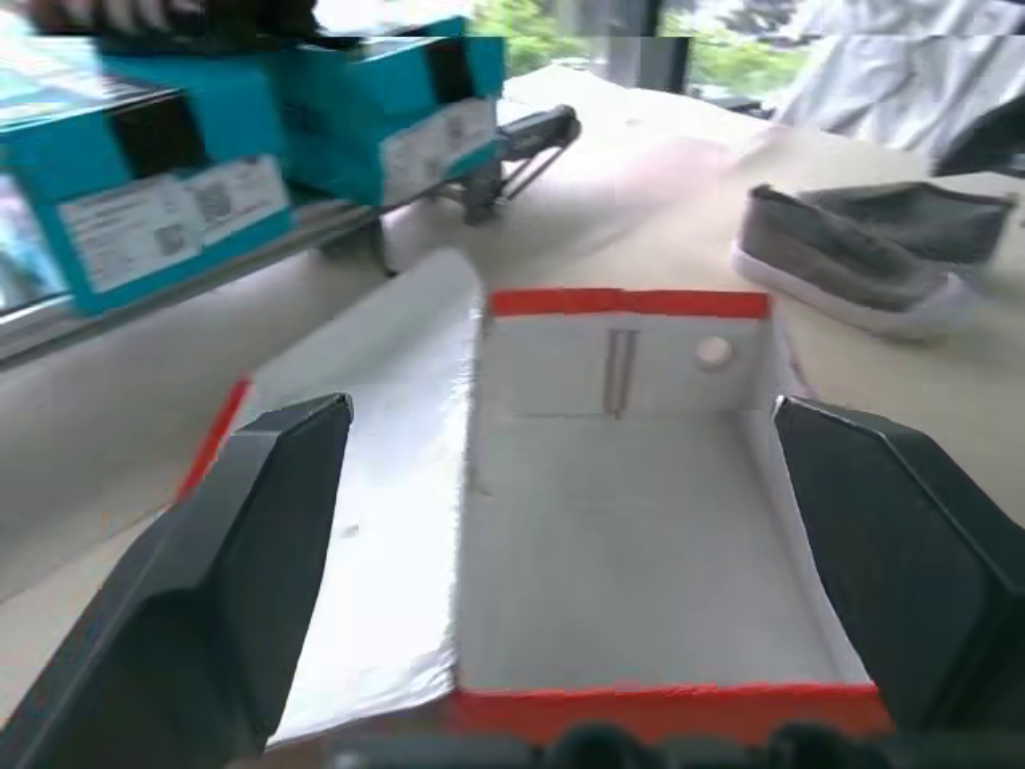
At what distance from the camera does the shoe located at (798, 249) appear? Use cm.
Roughly 44.0 cm

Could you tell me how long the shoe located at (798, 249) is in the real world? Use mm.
Roughly 156 mm

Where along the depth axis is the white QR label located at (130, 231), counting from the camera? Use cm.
Roughly 28.7 cm

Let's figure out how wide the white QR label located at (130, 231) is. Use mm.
Roughly 50 mm

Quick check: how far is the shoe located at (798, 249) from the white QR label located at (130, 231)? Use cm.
Roughly 40.6 cm

